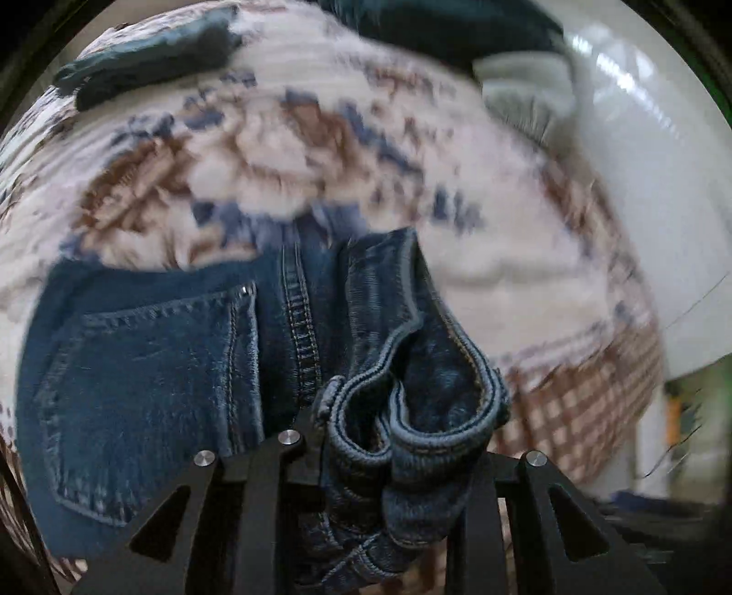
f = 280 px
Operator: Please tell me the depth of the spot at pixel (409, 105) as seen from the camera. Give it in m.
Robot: 0.31
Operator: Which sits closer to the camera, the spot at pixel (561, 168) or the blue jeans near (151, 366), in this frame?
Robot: blue jeans near (151, 366)
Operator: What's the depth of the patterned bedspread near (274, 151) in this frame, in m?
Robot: 0.22
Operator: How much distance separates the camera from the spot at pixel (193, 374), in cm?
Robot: 13
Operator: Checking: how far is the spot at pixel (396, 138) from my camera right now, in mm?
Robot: 270
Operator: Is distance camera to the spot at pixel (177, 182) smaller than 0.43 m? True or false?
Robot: true
